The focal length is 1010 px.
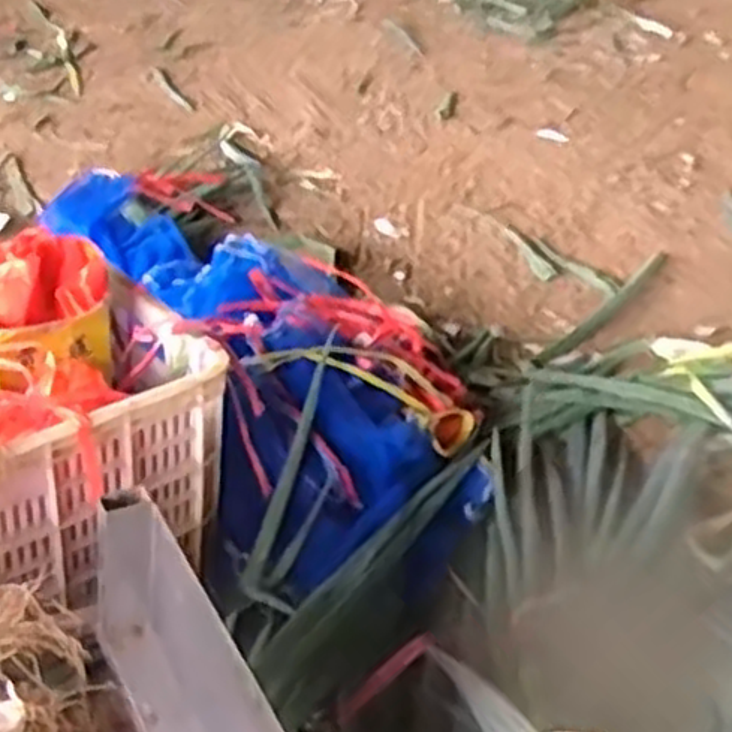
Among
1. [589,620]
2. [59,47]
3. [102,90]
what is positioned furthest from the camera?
[102,90]

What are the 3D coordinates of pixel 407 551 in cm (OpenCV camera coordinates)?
(4.5, 21.2, 116.9)

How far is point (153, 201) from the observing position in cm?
192.9

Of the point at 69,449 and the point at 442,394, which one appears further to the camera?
the point at 442,394

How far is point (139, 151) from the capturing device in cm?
238.5

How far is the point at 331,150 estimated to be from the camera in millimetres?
2448

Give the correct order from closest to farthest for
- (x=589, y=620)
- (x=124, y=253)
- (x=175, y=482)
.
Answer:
(x=175, y=482), (x=589, y=620), (x=124, y=253)

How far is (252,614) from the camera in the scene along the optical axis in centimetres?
113.6

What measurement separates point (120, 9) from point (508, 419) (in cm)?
154.2

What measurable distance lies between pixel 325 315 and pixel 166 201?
694 millimetres

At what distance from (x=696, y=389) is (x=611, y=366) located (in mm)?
126

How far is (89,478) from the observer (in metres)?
0.96

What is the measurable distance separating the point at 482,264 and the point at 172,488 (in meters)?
1.05

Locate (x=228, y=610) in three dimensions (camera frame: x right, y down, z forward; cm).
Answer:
(-15.6, 27.7, 112.6)

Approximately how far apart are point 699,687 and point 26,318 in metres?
0.77

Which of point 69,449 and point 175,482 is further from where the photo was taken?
point 175,482

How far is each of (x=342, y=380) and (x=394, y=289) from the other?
66.5 cm

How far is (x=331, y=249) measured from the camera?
1.97 m

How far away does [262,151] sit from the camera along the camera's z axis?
2361 mm

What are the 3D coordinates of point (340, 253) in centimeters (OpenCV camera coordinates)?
(-5.4, -21.5, 197.8)

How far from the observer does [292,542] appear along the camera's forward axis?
1.16 metres

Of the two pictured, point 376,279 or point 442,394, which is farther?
point 376,279

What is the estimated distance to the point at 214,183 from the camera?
2075 millimetres
